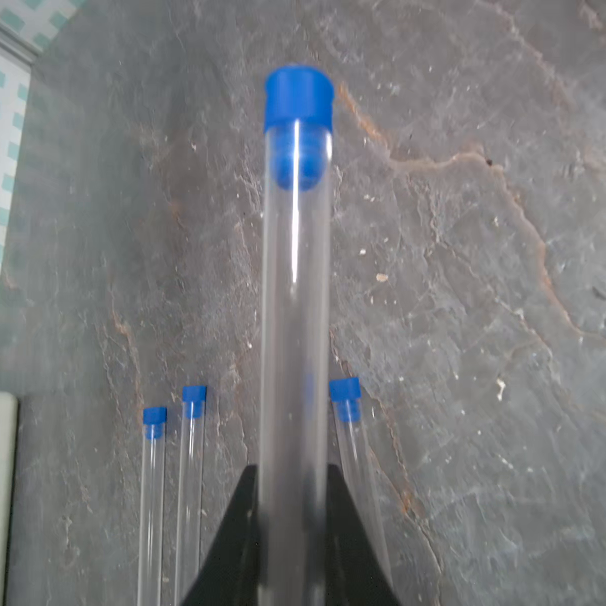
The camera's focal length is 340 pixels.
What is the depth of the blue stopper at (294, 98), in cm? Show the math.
Real size: about 1.4 cm
Opposite edges: (266, 98), (333, 98)
Size in pixels = 333 - 266 = 67 px
Distance = focal length * real size / size in pixels = 340 * 1.4 / 67 = 7.1 cm
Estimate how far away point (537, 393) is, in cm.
14.3
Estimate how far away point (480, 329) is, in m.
0.159
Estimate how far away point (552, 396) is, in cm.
14.1
